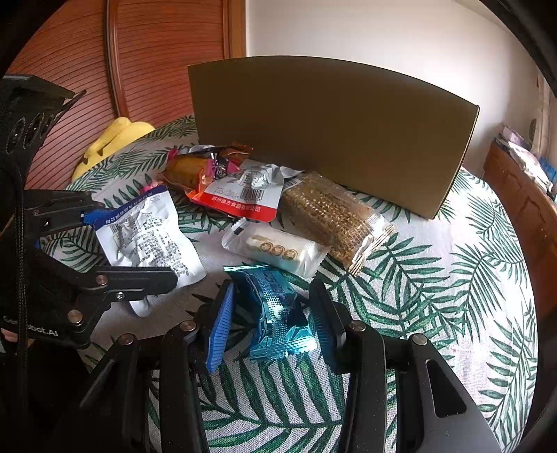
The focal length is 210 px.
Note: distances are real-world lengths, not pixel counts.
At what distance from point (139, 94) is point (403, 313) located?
102.9cm

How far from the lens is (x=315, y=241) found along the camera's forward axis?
0.151m

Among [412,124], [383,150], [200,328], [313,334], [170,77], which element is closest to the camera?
[200,328]

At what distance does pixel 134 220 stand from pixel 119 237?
0.017m

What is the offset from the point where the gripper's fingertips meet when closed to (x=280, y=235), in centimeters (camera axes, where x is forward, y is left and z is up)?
(0.9, -0.4, 3.4)

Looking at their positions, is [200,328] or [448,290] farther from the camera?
[448,290]

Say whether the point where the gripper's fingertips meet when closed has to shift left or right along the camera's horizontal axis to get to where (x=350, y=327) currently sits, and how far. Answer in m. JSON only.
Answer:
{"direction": "right", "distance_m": 0.029}

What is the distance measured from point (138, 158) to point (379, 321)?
359 mm

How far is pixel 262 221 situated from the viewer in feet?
0.549

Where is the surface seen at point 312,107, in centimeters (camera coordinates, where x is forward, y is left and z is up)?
(16.3, -3.5, 10.8)

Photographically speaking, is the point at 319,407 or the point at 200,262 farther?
the point at 200,262

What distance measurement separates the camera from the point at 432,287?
12.2 centimetres

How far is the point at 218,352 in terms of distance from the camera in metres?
0.074

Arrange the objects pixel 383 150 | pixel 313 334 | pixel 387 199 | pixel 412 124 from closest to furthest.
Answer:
pixel 313 334 → pixel 412 124 → pixel 383 150 → pixel 387 199

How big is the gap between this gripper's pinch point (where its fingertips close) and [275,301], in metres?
0.027

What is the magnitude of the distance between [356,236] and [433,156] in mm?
101

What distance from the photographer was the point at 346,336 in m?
0.073

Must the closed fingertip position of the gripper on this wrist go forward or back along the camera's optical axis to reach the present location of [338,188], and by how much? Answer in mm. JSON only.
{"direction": "forward", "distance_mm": 37}

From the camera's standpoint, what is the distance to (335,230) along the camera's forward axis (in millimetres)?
138

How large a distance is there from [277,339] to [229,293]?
1.31 inches

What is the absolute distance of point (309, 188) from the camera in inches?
6.54

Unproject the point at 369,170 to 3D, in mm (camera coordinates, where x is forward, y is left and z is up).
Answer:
(177, -89, 55)

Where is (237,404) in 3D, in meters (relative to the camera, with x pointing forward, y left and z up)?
(0.079, 0.017, -0.085)

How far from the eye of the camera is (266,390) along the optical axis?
0.281 feet

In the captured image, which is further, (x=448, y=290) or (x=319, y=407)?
(x=448, y=290)

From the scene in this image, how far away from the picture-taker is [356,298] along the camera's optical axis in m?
0.122

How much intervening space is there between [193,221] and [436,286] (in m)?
0.201
